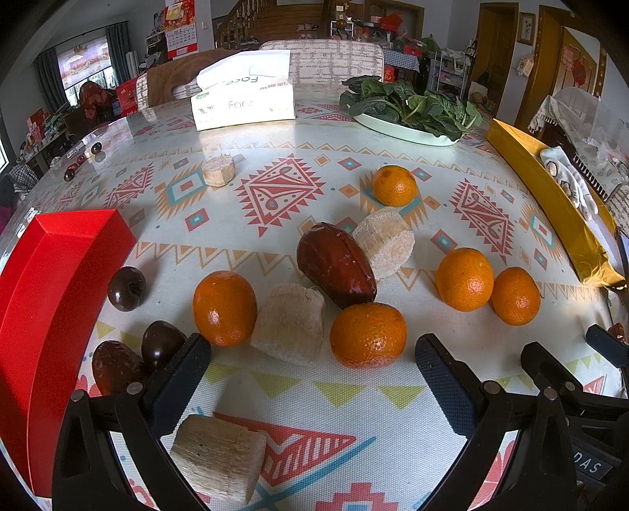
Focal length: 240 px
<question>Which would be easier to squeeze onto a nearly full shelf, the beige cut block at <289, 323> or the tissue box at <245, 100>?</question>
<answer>the beige cut block</answer>
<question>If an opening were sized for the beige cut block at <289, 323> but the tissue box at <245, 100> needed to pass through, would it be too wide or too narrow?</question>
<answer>too narrow</answer>
